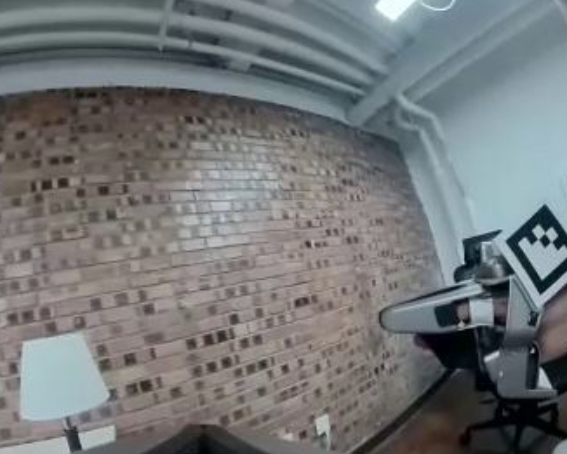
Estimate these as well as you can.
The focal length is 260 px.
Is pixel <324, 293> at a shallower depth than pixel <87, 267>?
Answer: Nope.
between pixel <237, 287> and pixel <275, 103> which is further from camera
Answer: pixel <275, 103>
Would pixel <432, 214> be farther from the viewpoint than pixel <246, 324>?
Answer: Yep.
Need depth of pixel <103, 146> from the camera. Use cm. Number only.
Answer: 104.3
